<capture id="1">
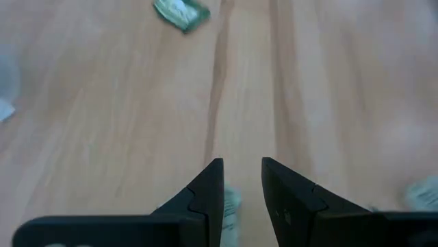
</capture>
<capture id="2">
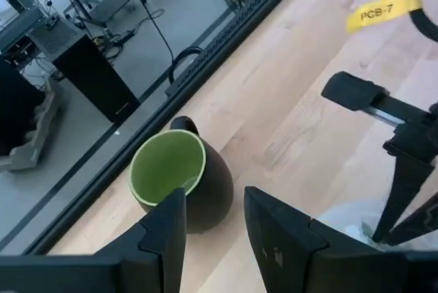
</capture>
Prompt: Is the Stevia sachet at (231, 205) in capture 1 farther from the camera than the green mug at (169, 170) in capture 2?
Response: Nope.

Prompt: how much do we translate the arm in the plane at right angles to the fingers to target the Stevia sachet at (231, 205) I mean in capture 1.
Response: Left: 0.004 m; down: 0.033 m.

